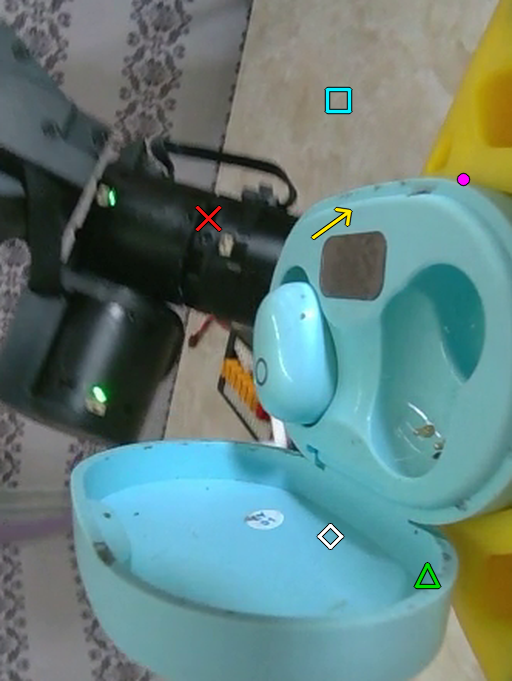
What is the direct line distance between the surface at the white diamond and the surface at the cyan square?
17.8 inches
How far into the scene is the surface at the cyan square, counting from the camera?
18.8 inches
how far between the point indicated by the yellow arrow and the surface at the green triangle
1.8 inches
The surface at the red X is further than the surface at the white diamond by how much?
7.2 inches
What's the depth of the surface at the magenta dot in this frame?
2.8 inches
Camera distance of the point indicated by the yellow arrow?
3.2 inches
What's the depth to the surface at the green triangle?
2.6 inches
